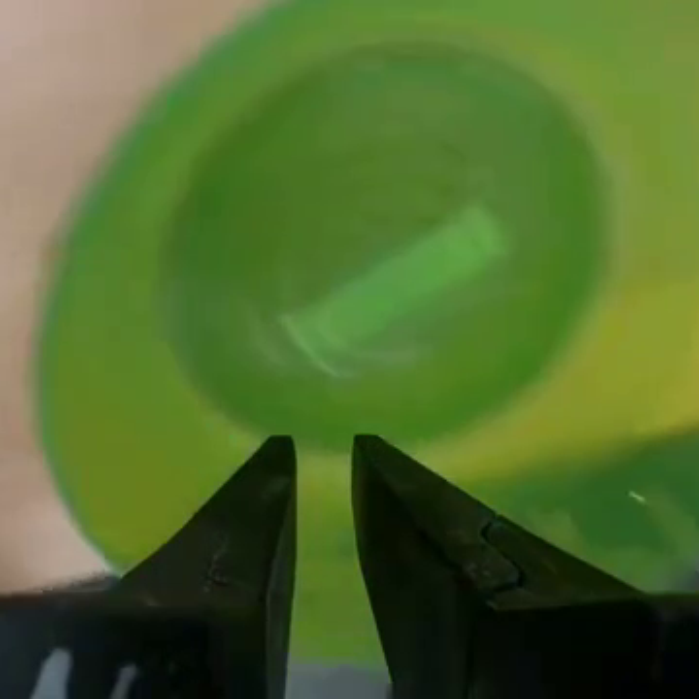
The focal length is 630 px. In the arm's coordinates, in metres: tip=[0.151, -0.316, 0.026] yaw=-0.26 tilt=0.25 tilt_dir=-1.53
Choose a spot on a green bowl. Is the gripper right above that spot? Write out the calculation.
Green bowl: pixel (478, 226)
Going straight down, the gripper lands at: (301, 363)
Offset right in the picture ~ 0.036 m
Offset up in the picture ~ 0.028 m
Picture right, in the arm's axes = (cos(yaw), sin(yaw)) = (cos(-0.26), sin(-0.26)) = (0.966, -0.257)
Picture up, in the arm's axes = (-sin(yaw), cos(yaw)) = (0.257, 0.966)
Move = offset right * picture right + offset up * picture up = 0.036 * (0.966, -0.257) + 0.028 * (0.257, 0.966) = (0.042, 0.018) m
Target = tip + move = (0.151, -0.316) + (0.042, 0.018) = (0.193, -0.298) m
Length of the move = sqrt(0.042**2 + 0.018**2) = 0.046 m
Lined up (within 0.02 m)? 0.046 >= 0.02, so no
